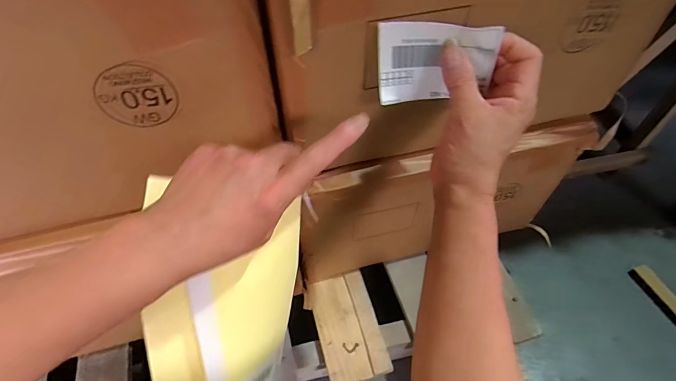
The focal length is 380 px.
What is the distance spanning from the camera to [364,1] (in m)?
0.298

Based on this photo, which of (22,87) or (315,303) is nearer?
(22,87)

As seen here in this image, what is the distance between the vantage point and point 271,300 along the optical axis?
375 mm

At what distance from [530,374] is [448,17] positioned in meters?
0.602

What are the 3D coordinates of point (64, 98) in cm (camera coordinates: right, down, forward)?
(-23.3, -7.9, 32.4)

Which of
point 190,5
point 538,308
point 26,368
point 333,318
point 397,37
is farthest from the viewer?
point 538,308

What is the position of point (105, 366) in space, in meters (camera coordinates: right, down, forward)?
(-0.348, 0.263, 0.567)

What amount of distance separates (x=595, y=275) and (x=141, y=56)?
2.654 feet

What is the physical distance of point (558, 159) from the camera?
529 millimetres

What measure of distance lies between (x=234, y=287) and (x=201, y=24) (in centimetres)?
21.5

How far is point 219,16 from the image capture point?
0.914 feet

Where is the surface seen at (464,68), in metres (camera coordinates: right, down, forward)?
(0.098, -0.094, 0.295)

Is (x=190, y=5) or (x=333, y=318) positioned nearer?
(x=190, y=5)

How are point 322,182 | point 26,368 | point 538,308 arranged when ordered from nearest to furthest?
point 26,368
point 322,182
point 538,308

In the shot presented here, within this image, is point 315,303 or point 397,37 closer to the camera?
point 397,37

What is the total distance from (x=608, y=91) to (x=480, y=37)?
0.903 feet

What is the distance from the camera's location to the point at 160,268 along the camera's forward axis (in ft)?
0.788

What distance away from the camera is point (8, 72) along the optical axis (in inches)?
11.72

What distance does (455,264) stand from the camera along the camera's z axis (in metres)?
0.293

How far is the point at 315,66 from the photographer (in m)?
0.330

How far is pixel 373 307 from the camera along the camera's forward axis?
2.035 feet

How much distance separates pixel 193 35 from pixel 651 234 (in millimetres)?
919

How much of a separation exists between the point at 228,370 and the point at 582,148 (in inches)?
19.92
